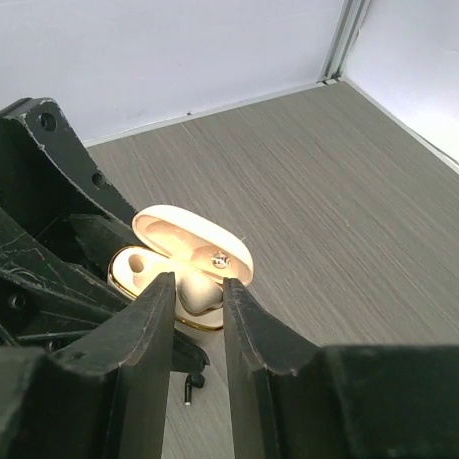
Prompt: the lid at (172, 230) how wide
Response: 20 mm.

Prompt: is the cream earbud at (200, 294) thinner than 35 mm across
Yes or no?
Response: Yes.

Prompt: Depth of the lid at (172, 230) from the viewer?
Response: 155 mm.

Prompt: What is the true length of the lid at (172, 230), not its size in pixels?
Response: 50 mm.

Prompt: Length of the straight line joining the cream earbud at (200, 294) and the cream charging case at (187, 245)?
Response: 21 mm.

